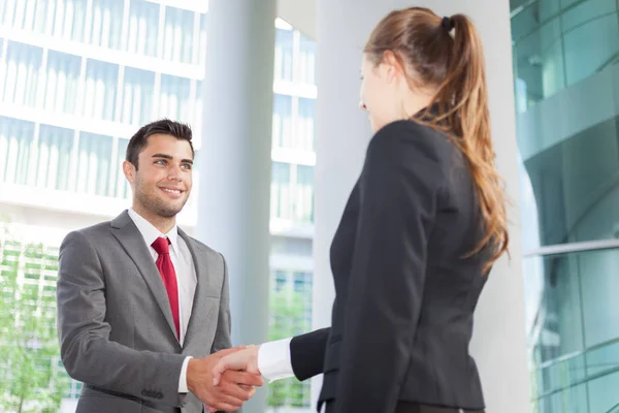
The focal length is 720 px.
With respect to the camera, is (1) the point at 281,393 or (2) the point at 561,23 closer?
(2) the point at 561,23

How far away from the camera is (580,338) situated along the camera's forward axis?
14.6 feet

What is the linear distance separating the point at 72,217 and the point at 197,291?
19.5m

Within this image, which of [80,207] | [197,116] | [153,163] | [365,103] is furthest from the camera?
[197,116]

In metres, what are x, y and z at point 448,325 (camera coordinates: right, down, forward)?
(0.28, 0.24, 1.46)

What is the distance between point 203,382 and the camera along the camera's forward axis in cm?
244

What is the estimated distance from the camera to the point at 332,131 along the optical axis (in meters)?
2.65

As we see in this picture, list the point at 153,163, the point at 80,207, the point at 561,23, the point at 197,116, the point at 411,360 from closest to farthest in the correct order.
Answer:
the point at 411,360
the point at 153,163
the point at 561,23
the point at 80,207
the point at 197,116

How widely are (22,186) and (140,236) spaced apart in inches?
791

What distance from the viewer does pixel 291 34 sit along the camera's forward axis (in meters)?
28.4

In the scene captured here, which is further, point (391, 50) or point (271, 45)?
point (271, 45)

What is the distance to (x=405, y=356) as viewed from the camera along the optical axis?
1.34m

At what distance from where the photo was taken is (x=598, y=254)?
4.45 meters

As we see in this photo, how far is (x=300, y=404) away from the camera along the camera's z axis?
89.4 feet

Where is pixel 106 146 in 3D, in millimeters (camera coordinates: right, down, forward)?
(-6537, -1946, 23078)

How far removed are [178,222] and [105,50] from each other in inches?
253

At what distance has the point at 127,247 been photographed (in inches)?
105

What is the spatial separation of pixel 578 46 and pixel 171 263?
3.31 meters

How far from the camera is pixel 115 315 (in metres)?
2.53

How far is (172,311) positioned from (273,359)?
0.71m

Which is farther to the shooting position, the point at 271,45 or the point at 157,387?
the point at 271,45

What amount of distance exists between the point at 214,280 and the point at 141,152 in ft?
2.07

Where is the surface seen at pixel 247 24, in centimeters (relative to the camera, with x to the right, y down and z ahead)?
(-41, -120, 473)
